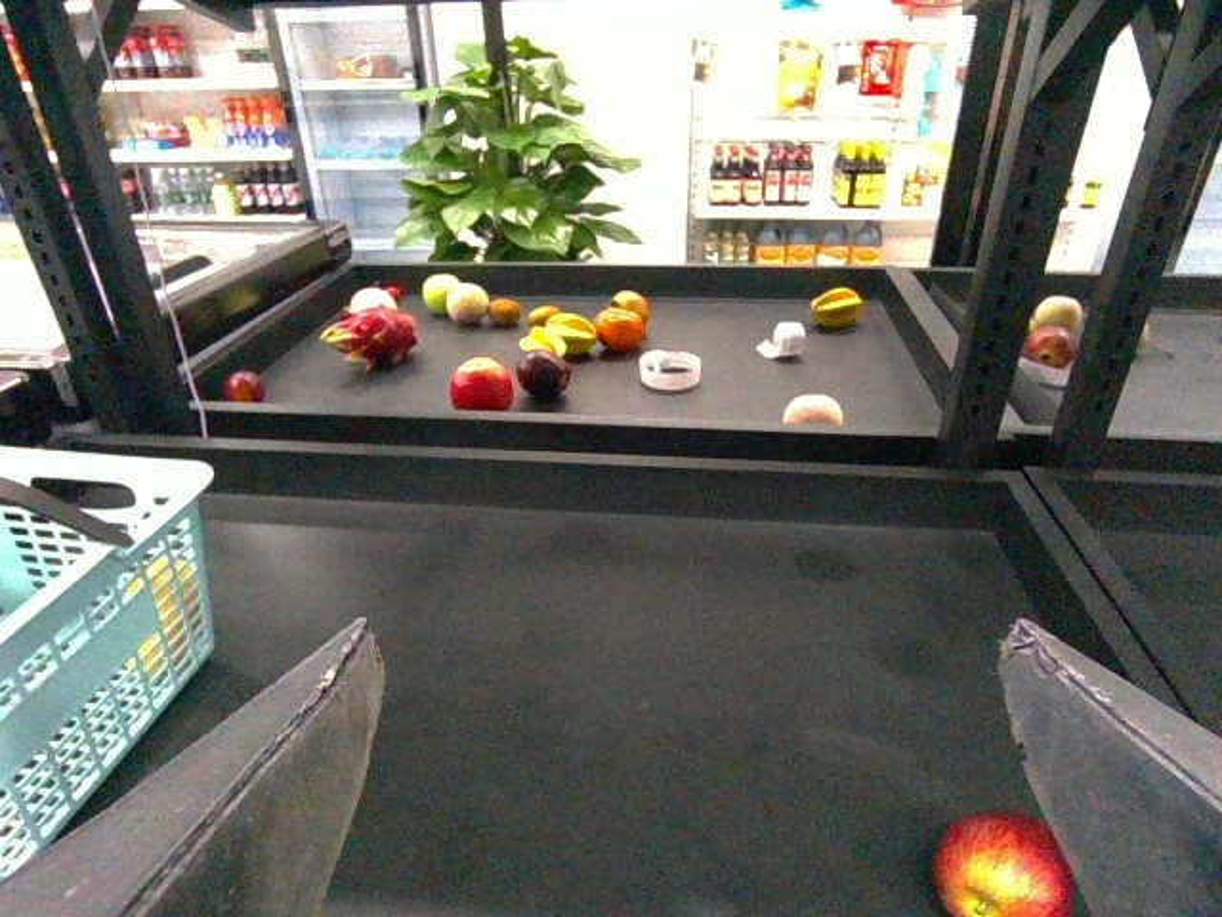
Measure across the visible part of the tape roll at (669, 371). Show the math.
Real span: about 9.4 cm
Edge pixels: (640, 370), (699, 370)
Span in pixels = 699 - 640 = 59 px
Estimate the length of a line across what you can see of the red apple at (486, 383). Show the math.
Real span: about 8.8 cm
Edge pixels: (451, 383), (512, 383)
Span in pixels = 512 - 451 = 61 px
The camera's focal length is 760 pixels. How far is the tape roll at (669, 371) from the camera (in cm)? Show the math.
Depth = focal length * real span / span in pixels = 760 * 9.4 / 59 = 121.1 cm
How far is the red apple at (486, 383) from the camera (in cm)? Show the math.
Depth = focal length * real span / span in pixels = 760 * 8.8 / 61 = 109.6 cm
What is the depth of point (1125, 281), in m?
0.76
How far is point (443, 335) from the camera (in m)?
1.42
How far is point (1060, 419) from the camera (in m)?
0.88
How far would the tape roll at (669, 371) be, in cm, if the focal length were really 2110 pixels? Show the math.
Depth = focal length * real span / span in pixels = 2110 * 9.4 / 59 = 336.2 cm
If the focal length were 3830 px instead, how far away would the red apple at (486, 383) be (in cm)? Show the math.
Depth = focal length * real span / span in pixels = 3830 * 8.8 / 61 = 552.5 cm
